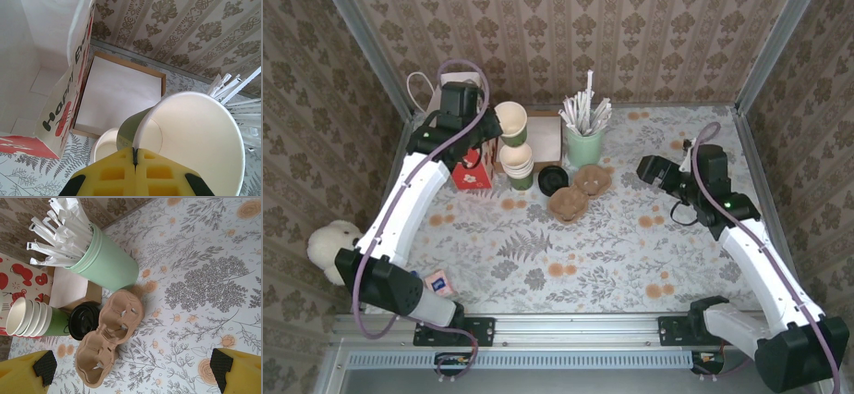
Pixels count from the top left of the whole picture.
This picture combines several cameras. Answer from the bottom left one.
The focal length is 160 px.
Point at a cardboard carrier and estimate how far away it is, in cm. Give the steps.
Pixel: (109, 341)
Edge pixels: (81, 379), (134, 294)
Size in the image = √((134 − 81)² + (379 − 294)²) = 100 px
True size ≈ 21.5 cm
Distance = focal length × true size ÷ size in the image = 160 × 21.5 ÷ 100 = 34.4 cm
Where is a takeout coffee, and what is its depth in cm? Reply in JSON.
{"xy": [83, 321], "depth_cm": 41.7}
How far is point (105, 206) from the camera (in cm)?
50.9
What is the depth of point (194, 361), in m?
0.275
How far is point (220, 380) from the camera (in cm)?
8.5
